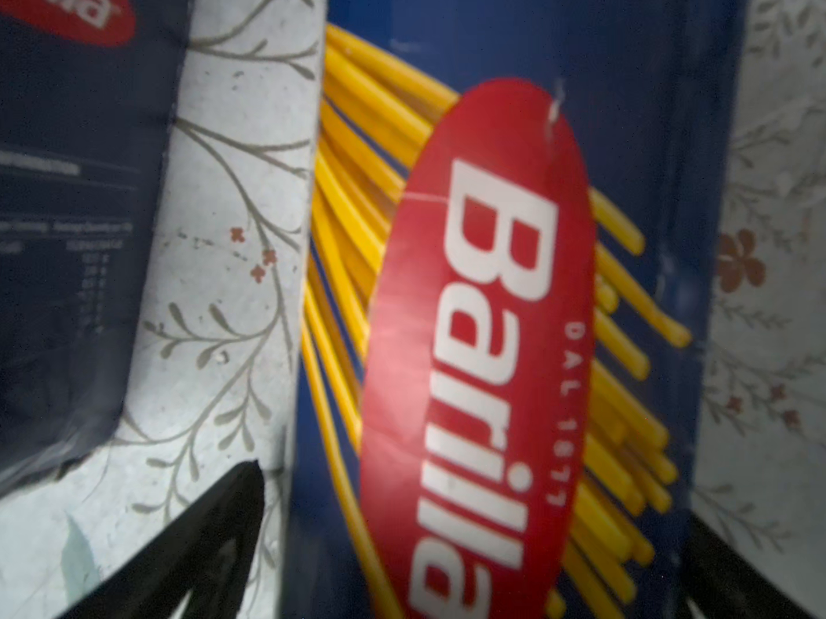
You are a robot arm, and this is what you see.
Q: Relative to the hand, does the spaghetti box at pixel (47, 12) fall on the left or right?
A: Left.
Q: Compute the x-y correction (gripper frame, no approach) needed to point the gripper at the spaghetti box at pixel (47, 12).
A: Left 0.064 m, up 0.093 m.
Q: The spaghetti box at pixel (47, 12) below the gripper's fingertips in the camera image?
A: No.
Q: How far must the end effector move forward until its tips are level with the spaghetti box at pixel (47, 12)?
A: 0.015 m.
